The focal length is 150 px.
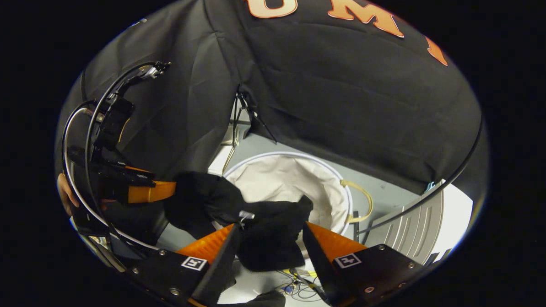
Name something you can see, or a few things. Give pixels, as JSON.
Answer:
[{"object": "black garment", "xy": [266, 238]}]

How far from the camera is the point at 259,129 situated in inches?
45.43

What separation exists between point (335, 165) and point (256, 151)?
0.642m

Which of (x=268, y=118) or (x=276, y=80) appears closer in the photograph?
(x=276, y=80)

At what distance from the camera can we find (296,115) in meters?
0.926

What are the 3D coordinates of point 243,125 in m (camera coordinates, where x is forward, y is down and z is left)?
(1.220, -0.279, 0.250)

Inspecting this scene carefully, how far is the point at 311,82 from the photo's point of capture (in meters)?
0.692

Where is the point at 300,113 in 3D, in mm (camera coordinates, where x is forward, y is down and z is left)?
(906, -293, -176)

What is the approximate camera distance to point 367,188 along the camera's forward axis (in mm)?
988

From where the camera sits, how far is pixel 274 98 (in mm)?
877

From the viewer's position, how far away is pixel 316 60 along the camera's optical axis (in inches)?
22.26

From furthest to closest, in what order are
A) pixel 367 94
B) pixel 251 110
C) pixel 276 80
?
pixel 251 110
pixel 276 80
pixel 367 94

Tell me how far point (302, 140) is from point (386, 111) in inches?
26.19

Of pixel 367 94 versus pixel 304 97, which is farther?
pixel 304 97

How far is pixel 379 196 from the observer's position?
0.949 metres

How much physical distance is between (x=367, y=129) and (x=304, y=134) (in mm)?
460

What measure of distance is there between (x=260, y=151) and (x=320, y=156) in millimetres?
473

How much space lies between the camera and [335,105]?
2.459 ft
